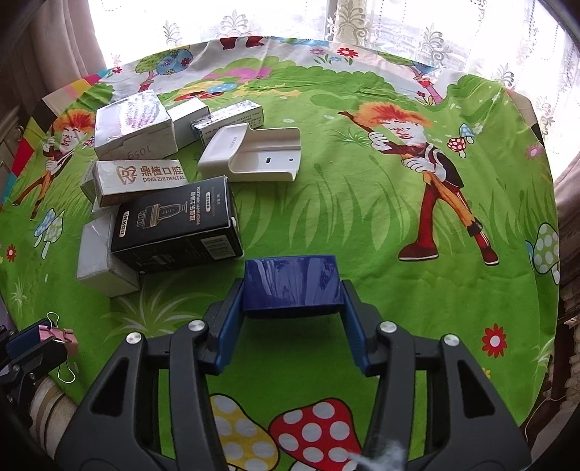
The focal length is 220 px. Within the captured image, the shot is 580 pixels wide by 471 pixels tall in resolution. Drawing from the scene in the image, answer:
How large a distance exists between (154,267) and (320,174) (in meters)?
0.151

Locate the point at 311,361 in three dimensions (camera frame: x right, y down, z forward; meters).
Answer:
(0.011, 0.078, 0.110)

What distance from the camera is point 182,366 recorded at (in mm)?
54

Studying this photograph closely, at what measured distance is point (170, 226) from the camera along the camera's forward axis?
0.112m

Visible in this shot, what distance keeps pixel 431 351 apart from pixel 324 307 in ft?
0.177

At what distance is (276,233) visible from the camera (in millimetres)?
157

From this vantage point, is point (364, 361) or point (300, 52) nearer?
point (364, 361)

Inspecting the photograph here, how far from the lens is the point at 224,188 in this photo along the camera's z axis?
12.6cm

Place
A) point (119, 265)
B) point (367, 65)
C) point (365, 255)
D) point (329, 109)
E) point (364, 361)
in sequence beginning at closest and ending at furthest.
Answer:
1. point (364, 361)
2. point (119, 265)
3. point (365, 255)
4. point (329, 109)
5. point (367, 65)

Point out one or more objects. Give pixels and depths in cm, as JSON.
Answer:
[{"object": "blue box", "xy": [293, 286], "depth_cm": 10.4}]

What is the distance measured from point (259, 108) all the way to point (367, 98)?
0.599 ft

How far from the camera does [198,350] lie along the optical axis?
66 millimetres

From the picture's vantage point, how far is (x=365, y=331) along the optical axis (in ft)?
0.248

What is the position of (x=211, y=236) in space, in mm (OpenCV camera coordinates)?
(-45, 6, 117)

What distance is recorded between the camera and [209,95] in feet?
0.975

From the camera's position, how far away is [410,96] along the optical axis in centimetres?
30.0

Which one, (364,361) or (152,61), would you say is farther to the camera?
(152,61)

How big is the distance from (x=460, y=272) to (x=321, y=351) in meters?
0.124
